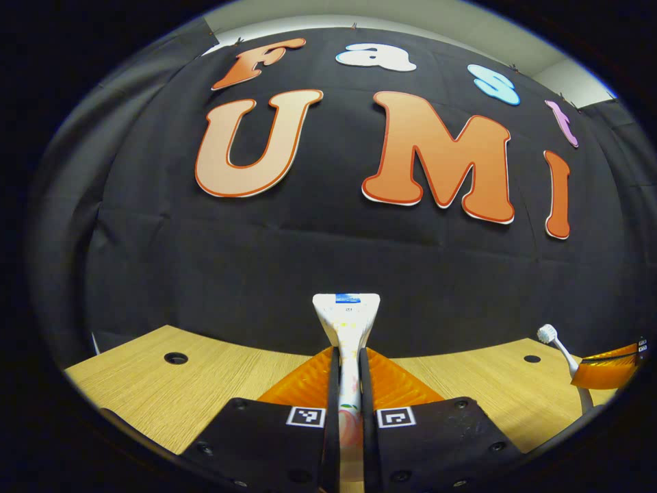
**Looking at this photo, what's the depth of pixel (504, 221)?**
393 mm.

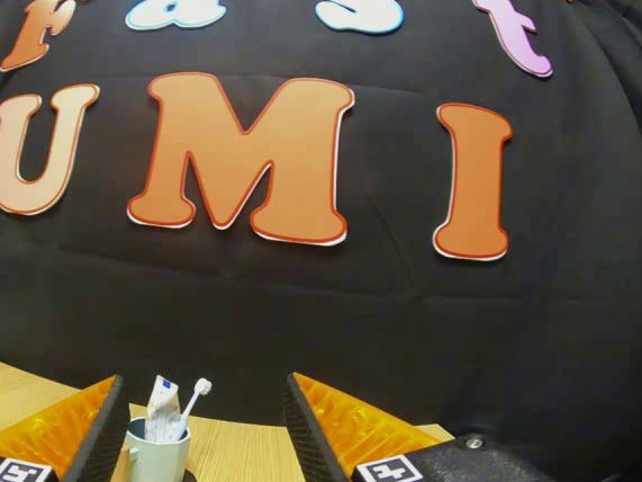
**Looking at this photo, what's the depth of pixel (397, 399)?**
598 mm.

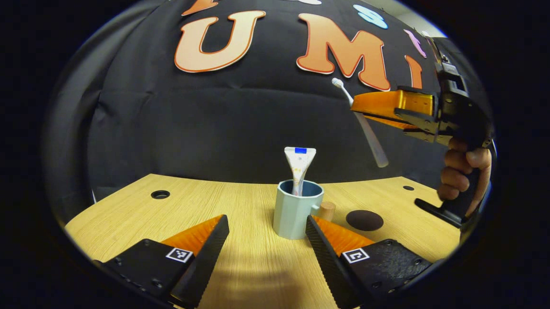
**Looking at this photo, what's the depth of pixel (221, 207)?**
343 mm.

